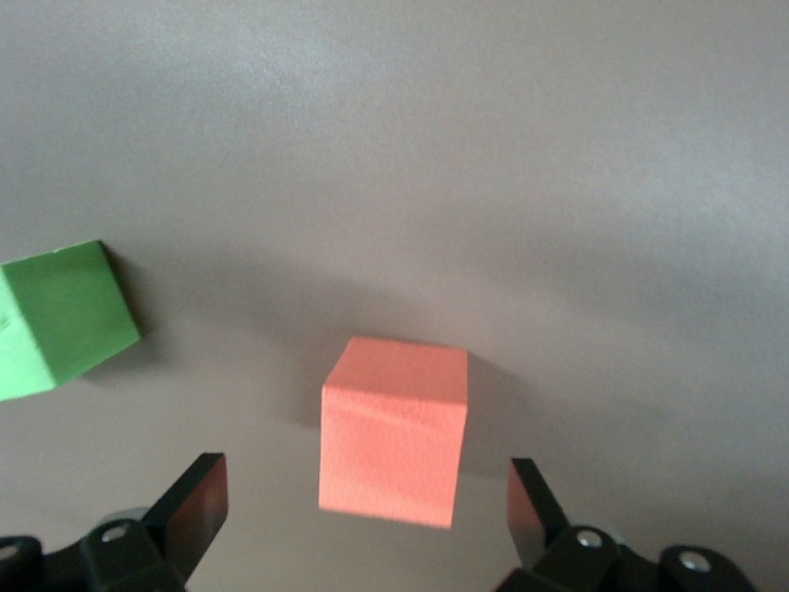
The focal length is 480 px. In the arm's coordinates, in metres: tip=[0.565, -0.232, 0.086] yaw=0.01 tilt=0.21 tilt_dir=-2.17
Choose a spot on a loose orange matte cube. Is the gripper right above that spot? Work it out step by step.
Loose orange matte cube: pixel (395, 433)
Going straight down, the gripper lands at: (382, 433)
Offset right in the image ≈ 0.005 m
Offset up in the image ≈ 0.000 m
Image right, in the arm's axes = (cos(yaw), sin(yaw)) = (cos(0.01), sin(0.01)) = (1.000, 0.010)
Image up, in the arm's axes = (-sin(yaw), cos(yaw)) = (-0.010, 1.000)
Move = offset right * image right + offset up * image up = 0.005 * (1.000, 0.010) + 0.000 * (-0.010, 1.000) = (0.005, 0.000) m
Target = tip + move = (0.565, -0.232) + (0.005, 0.000) = (0.570, -0.232) m
Distance to move = sqrt(0.005^2 + 0.000^2) = 0.005 m
Lined up (within 0.02 m)? 0.005 < 0.02, so yes
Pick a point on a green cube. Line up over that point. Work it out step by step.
Green cube: pixel (61, 318)
Going straight down, the gripper lands at: (382, 433)
Offset right in the image ≈ -0.155 m
Offset up in the image ≈ 0.041 m
Image right, in the arm's axes = (cos(yaw), sin(yaw)) = (cos(0.01), sin(0.01)) = (1.000, 0.010)
Image up, in the arm's axes = (-sin(yaw), cos(yaw)) = (-0.010, 1.000)
Move = offset right * image right + offset up * image up = -0.155 * (1.000, 0.010) + 0.041 * (-0.010, 1.000) = (-0.155, 0.039) m
Target = tip + move = (0.565, -0.232) + (-0.155, 0.039) = (0.410, -0.193) m
Distance to move = sqrt((-0.155)^2 + 0.039^2) = 0.160 m
Lined up before the move (within 0.02 m)? 0.160 >= 0.02, so no
